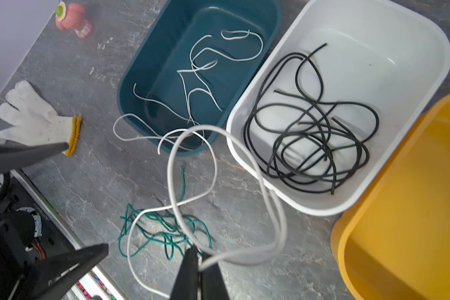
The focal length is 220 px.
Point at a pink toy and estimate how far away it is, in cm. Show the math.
Location: (69, 14)
Opposite edges: (69, 29), (80, 4)
Span in the image = √((80 - 69)² + (29 - 4)²) = 27 px
Actual span ≈ 4.8 cm
Depth = focal length × actual span / span in the image = 220 × 4.8 / 27 = 39.1 cm
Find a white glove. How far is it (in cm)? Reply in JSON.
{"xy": [40, 127], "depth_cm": 41.6}
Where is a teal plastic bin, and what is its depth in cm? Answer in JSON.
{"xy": [215, 2], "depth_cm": 36.1}
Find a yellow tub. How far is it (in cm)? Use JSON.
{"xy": [419, 241], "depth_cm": 26.4}
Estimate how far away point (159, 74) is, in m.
0.378
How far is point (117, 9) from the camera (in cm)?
43.0
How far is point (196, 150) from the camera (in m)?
0.281
